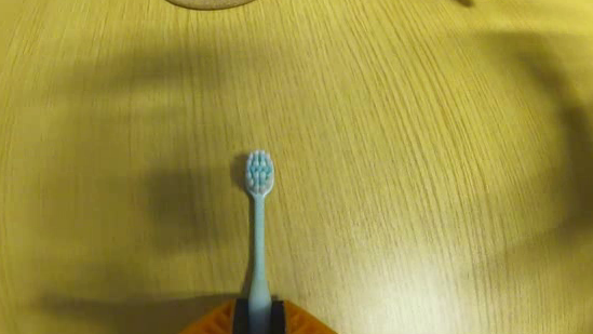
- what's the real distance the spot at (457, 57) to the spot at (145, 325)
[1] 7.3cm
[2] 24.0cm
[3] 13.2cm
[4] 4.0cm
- [2] 24.0cm
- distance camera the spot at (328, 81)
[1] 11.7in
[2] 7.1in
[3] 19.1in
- [2] 7.1in
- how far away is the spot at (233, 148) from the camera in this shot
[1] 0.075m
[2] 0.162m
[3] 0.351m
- [2] 0.162m
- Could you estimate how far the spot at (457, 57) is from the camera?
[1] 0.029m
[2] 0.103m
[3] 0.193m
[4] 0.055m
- [3] 0.193m
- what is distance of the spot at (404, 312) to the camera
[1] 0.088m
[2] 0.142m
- [2] 0.142m
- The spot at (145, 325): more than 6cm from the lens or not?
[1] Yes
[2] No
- [1] Yes
